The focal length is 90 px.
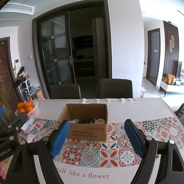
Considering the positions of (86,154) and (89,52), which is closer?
(86,154)

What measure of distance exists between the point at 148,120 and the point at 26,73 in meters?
2.39

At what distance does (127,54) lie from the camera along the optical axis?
1301 millimetres

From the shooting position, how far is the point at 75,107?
499mm

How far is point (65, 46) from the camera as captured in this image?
1.45 m

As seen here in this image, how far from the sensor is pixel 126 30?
3.610 ft

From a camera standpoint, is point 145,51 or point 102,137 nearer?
point 102,137

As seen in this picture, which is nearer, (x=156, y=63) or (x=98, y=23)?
(x=98, y=23)

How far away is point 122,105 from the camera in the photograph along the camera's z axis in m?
0.67

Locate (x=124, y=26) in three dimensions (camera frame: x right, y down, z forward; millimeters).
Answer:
(504, -1106, 1064)

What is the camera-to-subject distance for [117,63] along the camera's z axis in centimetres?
139.5

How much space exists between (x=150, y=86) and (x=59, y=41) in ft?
9.82

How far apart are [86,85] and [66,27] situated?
1925 millimetres

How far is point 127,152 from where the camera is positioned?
32.6 centimetres

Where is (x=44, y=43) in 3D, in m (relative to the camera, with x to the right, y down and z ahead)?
(-1.017, -1.033, 1.430)

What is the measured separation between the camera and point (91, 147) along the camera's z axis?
38.3cm

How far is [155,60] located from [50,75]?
12.604 ft
